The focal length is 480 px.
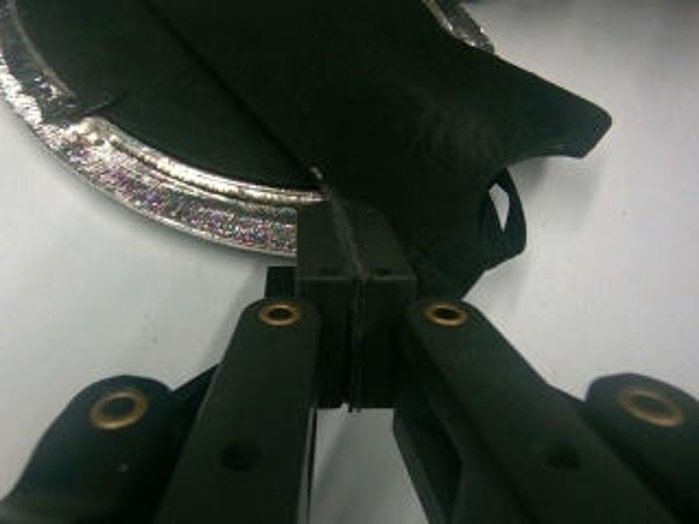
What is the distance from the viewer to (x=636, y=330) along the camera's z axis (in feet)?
0.384

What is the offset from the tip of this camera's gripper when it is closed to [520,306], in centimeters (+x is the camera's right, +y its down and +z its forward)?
(4.6, 1.5, 0.9)

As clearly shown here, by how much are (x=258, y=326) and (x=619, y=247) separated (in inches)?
3.96

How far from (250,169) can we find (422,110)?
1.65 inches

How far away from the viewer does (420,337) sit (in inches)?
2.74

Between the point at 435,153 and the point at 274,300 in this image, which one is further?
the point at 435,153

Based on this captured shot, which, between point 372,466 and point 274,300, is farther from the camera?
point 372,466

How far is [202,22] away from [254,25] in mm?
14

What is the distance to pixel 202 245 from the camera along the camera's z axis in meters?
0.108

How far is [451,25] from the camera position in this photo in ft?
0.470

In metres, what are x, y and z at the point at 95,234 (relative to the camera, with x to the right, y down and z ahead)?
(-0.062, -0.007, 0.111)

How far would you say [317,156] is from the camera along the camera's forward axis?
0.105 meters

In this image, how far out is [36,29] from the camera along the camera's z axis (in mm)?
117

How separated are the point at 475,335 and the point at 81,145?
9.3 centimetres

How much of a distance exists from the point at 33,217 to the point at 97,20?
0.057m

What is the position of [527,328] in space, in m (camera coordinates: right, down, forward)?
(0.041, 0.015, 0.114)

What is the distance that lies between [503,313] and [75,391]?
0.097m

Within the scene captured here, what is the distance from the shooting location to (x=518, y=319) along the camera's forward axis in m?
0.115

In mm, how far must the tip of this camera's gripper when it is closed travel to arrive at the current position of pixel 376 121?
30

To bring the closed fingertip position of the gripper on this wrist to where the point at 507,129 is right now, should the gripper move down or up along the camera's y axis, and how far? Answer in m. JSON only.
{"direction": "up", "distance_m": 0.025}

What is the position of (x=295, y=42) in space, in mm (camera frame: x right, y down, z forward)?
(-14, -58, 123)

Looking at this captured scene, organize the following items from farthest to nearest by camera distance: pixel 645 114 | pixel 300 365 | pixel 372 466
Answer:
pixel 645 114 → pixel 372 466 → pixel 300 365

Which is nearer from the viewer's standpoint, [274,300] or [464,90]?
[274,300]

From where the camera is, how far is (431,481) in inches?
2.68

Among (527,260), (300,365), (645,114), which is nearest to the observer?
(300,365)

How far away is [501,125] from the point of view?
109 millimetres

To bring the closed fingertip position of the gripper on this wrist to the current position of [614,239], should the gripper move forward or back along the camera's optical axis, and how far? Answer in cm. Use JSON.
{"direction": "forward", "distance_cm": 2.0}
